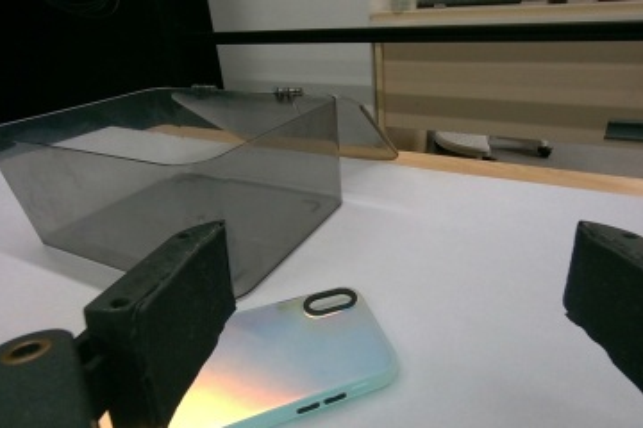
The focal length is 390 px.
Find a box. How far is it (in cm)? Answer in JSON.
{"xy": [165, 191], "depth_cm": 21.6}
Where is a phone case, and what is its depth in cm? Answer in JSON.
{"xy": [295, 362], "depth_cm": 20.7}
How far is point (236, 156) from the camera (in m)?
0.22
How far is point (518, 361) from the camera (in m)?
0.20
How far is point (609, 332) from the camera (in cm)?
8.4
